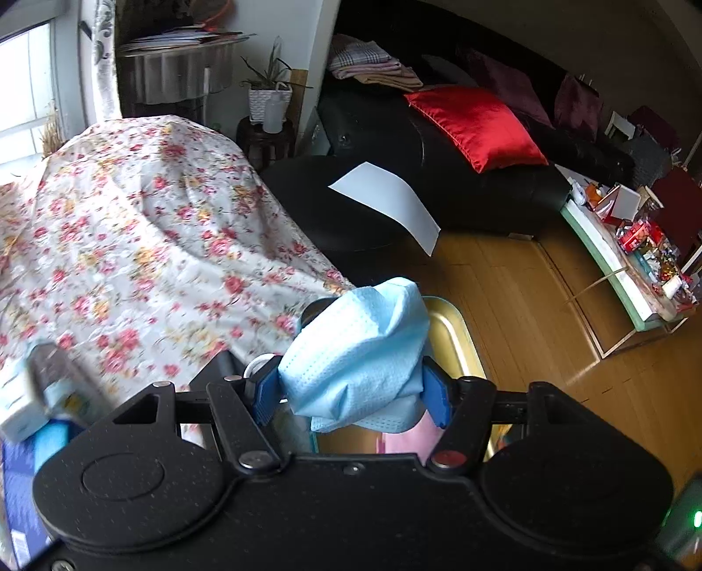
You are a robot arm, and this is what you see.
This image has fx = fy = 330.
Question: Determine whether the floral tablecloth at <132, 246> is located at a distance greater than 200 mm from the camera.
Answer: Yes.

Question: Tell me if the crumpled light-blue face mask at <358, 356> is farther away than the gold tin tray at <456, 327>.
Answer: No.

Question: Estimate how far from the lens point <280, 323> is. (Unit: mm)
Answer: 350 mm or so.

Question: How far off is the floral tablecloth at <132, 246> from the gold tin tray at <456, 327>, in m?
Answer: Roughly 0.421 m in a straight line.

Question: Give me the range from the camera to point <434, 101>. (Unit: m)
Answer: Roughly 0.925 m from the viewpoint.

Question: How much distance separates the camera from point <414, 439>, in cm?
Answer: Roughly 25.1 cm from the viewpoint.

